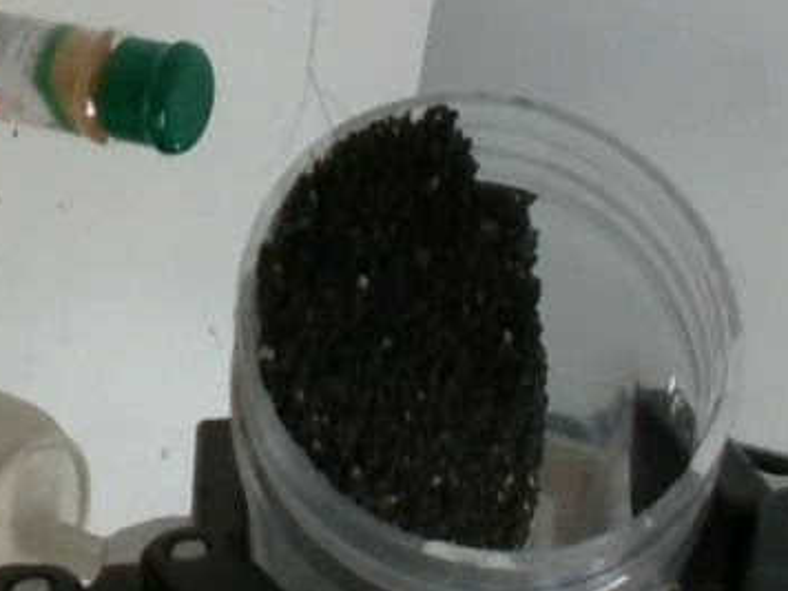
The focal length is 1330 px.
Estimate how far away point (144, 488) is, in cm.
68.3
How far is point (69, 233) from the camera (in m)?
0.567
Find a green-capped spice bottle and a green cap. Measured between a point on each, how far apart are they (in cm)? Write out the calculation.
Green-capped spice bottle: pixel (96, 83), depth ≈ 41.8 cm
Green cap: pixel (156, 83), depth ≈ 40.9 cm
Gap in the image plane ≈ 1.9 cm
Depth gap = 41.8 - 40.9 = 0.9 cm
Distance = √(gap in the image plane² + depth gap²) = √(1.9² + 0.9²) = 2.1 cm
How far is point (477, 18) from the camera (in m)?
1.050
